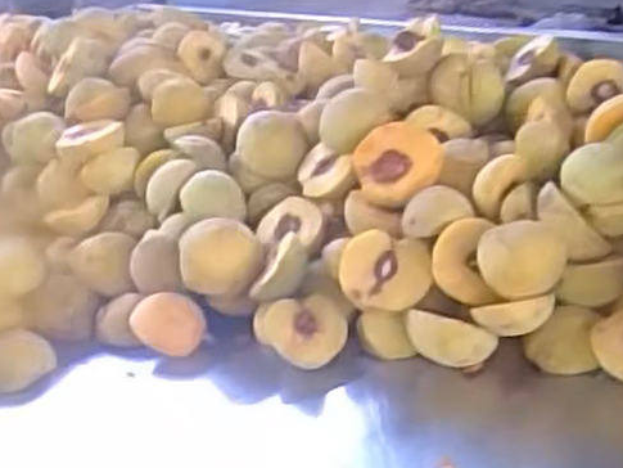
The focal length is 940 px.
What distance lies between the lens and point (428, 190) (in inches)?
30.84

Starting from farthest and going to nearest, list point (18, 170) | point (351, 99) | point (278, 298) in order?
point (18, 170) → point (351, 99) → point (278, 298)

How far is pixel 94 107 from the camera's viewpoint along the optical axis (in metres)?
1.057

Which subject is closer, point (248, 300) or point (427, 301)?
point (427, 301)

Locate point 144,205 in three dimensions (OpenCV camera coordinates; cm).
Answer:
(-16.5, -2.9, 94.1)

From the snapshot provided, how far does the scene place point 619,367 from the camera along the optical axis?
66.4cm

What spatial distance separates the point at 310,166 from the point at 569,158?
250mm

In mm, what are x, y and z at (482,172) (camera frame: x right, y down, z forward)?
(142, -51, 782)

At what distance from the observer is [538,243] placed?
2.268 ft

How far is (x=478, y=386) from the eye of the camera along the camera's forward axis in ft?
2.354

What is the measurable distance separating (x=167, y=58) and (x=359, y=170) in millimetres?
425

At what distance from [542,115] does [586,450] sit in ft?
1.053

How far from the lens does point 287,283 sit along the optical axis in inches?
31.49

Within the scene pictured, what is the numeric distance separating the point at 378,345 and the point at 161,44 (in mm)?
578

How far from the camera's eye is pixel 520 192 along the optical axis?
76.5 centimetres

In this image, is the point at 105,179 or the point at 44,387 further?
the point at 105,179

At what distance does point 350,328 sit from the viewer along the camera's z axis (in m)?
0.793

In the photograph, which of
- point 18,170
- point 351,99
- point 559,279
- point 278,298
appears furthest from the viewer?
point 18,170

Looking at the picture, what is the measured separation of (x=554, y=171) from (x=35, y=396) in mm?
471

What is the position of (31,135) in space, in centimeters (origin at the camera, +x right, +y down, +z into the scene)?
(-30.7, -10.8, 104.8)

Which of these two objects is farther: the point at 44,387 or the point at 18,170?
the point at 18,170

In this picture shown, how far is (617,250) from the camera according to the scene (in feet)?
2.422

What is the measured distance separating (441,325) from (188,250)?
0.808ft
